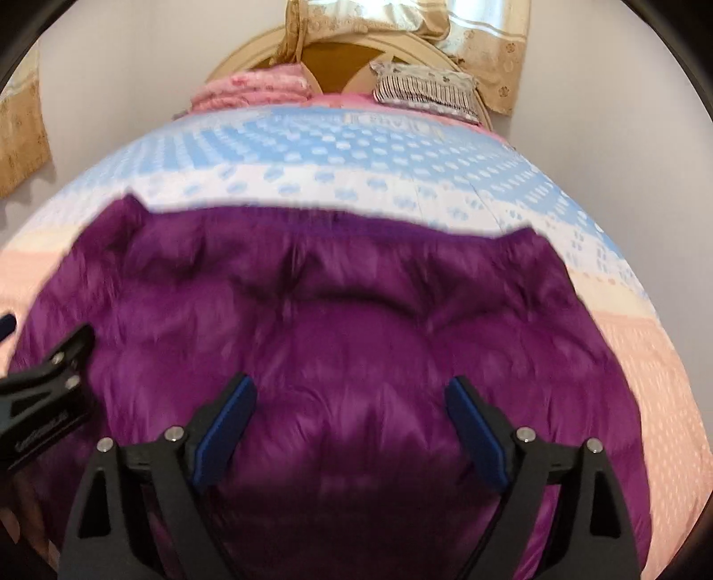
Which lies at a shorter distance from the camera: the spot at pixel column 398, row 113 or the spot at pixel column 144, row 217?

The spot at pixel column 144, row 217.

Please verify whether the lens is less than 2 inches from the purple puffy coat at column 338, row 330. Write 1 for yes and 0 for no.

0

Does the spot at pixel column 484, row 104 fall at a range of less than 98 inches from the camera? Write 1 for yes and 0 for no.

1

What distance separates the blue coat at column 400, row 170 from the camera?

The camera can't see the blue coat from here.

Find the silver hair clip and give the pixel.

There isn't a silver hair clip in this view.

